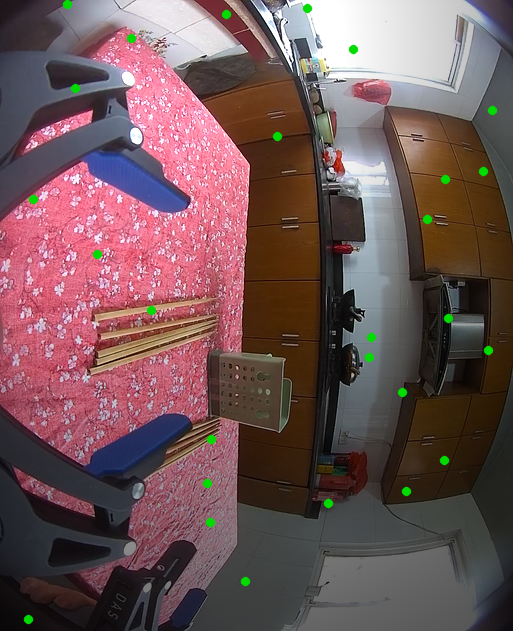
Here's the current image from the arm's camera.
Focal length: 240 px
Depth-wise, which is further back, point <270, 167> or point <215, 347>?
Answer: Point <270, 167>.
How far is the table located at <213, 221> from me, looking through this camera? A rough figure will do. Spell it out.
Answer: Forty-three centimetres.
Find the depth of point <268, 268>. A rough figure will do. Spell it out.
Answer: One hundred fifty-five centimetres.
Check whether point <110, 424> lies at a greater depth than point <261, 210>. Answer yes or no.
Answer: No.
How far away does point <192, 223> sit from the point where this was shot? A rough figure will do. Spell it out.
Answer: Thirty-seven centimetres.
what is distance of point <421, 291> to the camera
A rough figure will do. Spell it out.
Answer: One hundred sixty-nine centimetres.
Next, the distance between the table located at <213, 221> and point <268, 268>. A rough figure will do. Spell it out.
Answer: One hundred fourteen centimetres.
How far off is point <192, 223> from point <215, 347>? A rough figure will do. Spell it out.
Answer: Twenty-three centimetres.
